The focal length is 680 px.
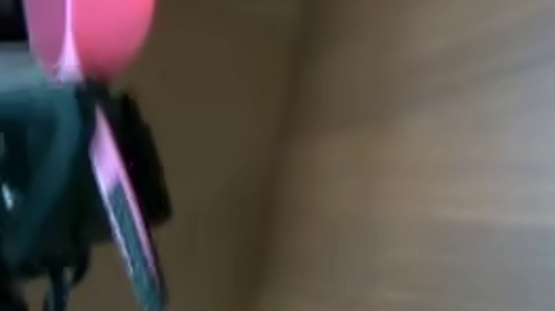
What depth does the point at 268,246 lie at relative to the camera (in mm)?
1000

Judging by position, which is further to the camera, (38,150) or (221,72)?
(221,72)

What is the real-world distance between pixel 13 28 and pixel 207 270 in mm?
740

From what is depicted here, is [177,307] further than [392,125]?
Yes

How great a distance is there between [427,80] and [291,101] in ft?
1.091

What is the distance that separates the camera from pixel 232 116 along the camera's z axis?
101.5 cm

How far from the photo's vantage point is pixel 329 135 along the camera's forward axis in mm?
899

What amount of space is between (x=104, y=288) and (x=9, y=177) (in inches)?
27.45

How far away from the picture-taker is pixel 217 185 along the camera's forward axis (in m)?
1.004

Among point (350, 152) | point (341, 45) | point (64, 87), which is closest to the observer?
point (64, 87)

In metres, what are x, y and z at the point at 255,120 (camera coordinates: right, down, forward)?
(-0.032, -0.050, 1.030)

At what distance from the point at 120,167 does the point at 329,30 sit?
0.759m

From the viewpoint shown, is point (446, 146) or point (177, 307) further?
point (177, 307)

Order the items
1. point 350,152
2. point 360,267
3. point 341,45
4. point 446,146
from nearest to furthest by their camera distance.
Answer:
point 446,146, point 360,267, point 350,152, point 341,45

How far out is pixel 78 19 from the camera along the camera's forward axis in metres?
0.243

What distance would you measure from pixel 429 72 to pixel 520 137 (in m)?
0.164

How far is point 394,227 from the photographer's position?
725 millimetres

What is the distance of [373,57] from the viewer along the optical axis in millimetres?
838

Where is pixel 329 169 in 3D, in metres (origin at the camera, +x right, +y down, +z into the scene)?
(0.067, 0.019, 0.881)

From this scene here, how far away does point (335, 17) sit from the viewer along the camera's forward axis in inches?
37.55

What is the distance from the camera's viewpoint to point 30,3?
0.930 feet

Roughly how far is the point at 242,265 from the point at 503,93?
52.4 centimetres

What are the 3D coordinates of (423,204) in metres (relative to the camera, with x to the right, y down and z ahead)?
(0.149, 0.051, 0.688)
